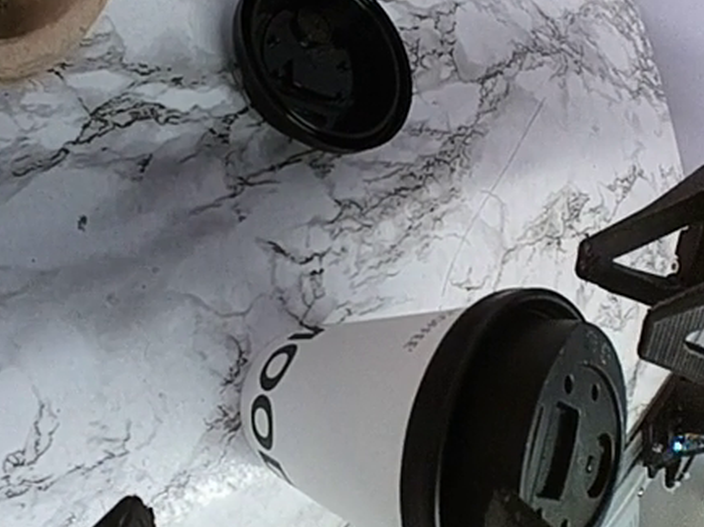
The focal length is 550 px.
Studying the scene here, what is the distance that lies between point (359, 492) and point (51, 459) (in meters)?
0.107

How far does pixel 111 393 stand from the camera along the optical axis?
0.173m

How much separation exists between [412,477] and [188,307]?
11.4cm

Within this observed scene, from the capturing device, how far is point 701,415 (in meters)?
0.480

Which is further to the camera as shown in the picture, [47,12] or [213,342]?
[213,342]

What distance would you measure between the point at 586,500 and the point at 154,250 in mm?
162

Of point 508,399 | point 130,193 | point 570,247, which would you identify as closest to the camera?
point 508,399

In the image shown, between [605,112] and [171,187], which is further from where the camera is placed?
[605,112]

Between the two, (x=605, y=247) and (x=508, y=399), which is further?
(x=605, y=247)

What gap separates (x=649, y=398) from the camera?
1.542ft

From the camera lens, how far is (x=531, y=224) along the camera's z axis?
34.0 centimetres

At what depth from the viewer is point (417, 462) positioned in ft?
0.367

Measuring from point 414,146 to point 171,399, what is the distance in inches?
6.73

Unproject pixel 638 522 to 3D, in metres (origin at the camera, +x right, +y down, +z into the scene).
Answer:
(0.290, 0.260, 0.459)

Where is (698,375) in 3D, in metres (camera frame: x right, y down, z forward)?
(0.112, 0.037, 0.151)

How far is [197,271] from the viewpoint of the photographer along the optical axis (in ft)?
0.647

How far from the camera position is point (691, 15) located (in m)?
0.555

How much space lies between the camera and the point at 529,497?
0.370 ft

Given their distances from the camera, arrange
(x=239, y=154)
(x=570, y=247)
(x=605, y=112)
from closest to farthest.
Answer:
1. (x=239, y=154)
2. (x=570, y=247)
3. (x=605, y=112)

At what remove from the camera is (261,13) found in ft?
0.699

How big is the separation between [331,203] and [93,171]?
0.341 feet

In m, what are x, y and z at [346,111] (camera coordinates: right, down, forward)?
(-0.002, -0.069, 0.240)

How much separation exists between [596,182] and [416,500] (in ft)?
1.210
